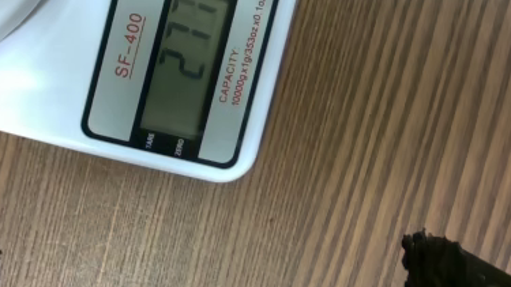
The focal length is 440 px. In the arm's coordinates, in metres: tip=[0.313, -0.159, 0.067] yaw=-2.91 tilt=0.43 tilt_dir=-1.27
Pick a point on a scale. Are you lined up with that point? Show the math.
Scale: at (255, 147)
Going straight down, the gripper lands at: (215, 189)
Offset right in the picture ≈ 0.015 m
Offset up in the picture ≈ 0.015 m
Picture right, in the arm's axes = (cos(yaw), sin(yaw)) = (cos(-2.91), sin(-2.91)) = (-0.973, -0.230)
Picture up, in the arm's axes = (-sin(yaw), cos(yaw)) = (0.230, -0.973)
Move = offset right × picture right + offset up × picture up = 0.015 × (-0.973, -0.230) + 0.015 × (0.230, -0.973) = (-0.011, -0.018) m
New position = tip + move = (0.313, -0.159) + (-0.011, -0.018) = (0.302, -0.177) m
Length of the move = √((-0.011)² + (-0.018)²) = 0.021 m
Lined up (within 0.02 m)? 0.021 ≥ 0.02, so no
